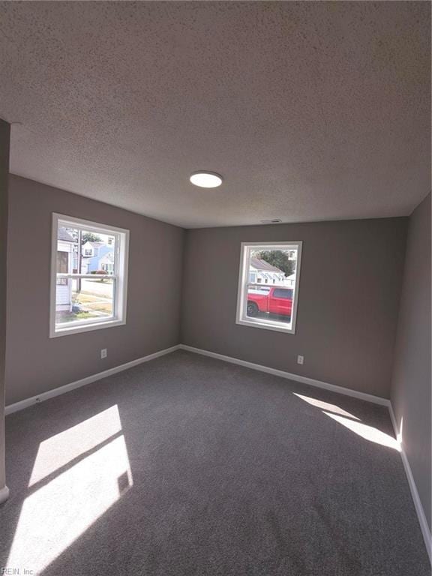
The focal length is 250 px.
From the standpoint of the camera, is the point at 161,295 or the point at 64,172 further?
the point at 161,295

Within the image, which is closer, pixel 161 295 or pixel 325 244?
pixel 325 244

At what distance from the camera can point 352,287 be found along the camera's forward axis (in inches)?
136

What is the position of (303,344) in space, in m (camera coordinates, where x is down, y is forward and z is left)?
(0.85, 3.84, -1.32)

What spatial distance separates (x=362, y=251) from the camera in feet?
11.1

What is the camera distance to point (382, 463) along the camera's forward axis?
2.21 m

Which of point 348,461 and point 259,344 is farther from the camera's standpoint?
point 259,344

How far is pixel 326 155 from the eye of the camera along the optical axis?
68.7 inches

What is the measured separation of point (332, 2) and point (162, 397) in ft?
11.2

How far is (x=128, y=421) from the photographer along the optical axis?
2615 millimetres

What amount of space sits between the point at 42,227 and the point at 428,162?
3.49 m

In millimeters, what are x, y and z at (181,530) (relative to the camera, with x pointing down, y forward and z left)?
(1462, 1531, 210)

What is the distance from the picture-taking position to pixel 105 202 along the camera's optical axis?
333cm

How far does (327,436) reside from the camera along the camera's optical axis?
2.54m

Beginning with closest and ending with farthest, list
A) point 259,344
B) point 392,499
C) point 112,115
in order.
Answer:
point 112,115 < point 392,499 < point 259,344

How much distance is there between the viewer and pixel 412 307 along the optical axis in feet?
8.25

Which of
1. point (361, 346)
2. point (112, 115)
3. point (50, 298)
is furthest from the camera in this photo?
point (361, 346)

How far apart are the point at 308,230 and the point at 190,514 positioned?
11.5 ft

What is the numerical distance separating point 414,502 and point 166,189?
10.9ft

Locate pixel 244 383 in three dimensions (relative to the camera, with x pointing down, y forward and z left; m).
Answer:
(1.38, 3.67, -0.42)

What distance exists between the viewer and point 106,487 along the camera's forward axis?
180 centimetres

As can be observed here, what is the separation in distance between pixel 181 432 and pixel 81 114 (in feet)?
8.68

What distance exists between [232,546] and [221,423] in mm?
1219
